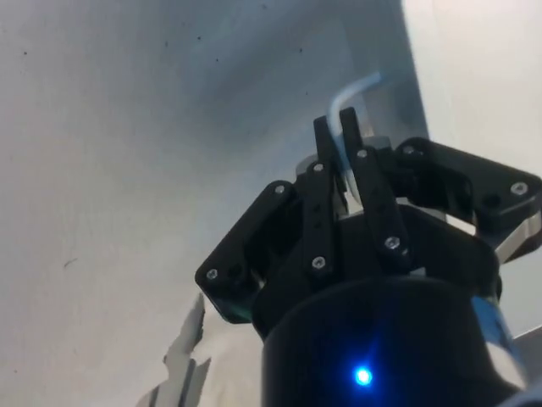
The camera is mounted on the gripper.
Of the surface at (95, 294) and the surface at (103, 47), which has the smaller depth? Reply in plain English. Comparing the surface at (95, 294) and the surface at (103, 47), the smaller distance from the camera belongs to the surface at (103, 47).
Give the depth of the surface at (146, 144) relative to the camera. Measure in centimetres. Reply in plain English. The distance between the camera and the surface at (146, 144) comes out to 50.5 cm.
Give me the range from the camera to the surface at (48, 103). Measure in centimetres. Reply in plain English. The camera sees the surface at (48, 103) at a depth of 46.1 cm.
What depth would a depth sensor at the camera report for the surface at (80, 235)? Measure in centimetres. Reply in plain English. Along the camera's viewing axis, the surface at (80, 235) is 53.5 cm out.
